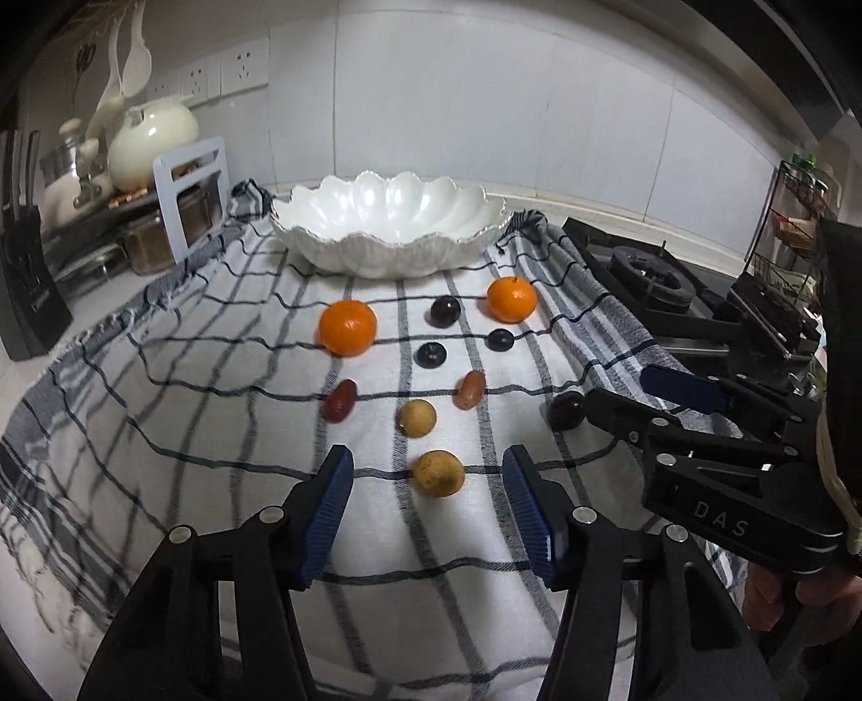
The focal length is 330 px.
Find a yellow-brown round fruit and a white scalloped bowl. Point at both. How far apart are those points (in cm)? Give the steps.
Yellow-brown round fruit: at (438, 473), depth ≈ 16.5 cm
White scalloped bowl: at (369, 225), depth ≈ 42.9 cm
Gap across the image ≈ 26.7 cm
Depth gap = 42.9 - 16.5 = 26.4 cm
Distance = √(gap across the image² + depth gap²) = √(26.7² + 26.4²) = 37.5 cm
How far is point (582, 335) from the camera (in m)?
0.275
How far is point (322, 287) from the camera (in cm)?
32.0
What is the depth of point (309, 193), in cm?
38.7
